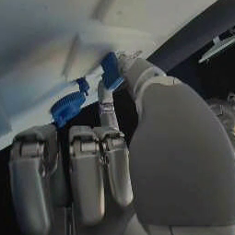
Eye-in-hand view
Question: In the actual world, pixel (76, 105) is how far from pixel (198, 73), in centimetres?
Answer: 234.6 cm.

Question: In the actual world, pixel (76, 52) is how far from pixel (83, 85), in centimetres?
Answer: 6.2 cm.

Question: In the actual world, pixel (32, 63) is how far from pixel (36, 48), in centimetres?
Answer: 1.2 cm.

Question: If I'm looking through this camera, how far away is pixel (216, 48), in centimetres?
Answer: 92.4 cm.

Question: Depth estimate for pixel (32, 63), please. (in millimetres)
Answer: 78 mm.

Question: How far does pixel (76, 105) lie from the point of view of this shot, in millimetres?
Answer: 193 mm.

